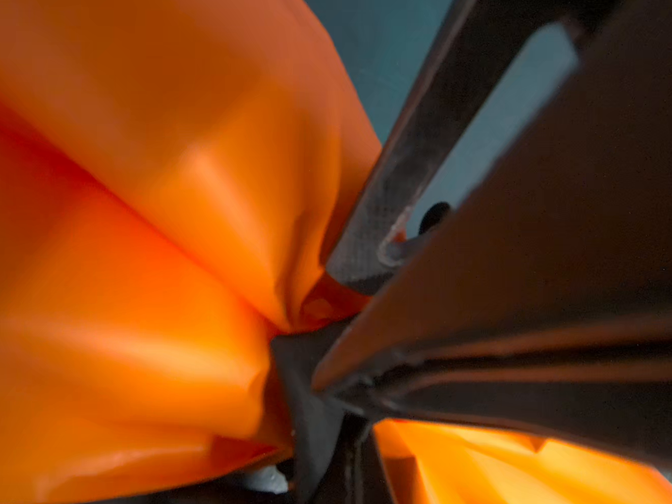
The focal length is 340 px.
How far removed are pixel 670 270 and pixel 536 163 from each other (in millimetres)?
14

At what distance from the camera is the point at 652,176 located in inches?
1.05

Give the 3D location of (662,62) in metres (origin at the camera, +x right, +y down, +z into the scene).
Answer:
(0.026, -0.014, 0.026)

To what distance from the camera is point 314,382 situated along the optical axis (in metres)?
0.079

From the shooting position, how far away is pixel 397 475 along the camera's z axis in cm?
9.7

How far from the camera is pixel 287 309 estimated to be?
9.2cm

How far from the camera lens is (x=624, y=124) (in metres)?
0.028

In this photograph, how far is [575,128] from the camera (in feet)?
0.103

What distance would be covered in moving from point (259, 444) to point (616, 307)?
0.306 feet

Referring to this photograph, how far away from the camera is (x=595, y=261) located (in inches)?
1.18

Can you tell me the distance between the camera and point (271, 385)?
9.1 cm

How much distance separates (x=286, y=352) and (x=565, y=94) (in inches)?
2.99

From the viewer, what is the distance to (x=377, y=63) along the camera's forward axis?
16.6cm

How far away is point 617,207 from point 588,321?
0.010 meters

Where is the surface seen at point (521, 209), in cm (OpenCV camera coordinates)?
(2.0, -0.4, 3.6)

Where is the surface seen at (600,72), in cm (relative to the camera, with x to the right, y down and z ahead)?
(2.3, -1.5, 2.9)
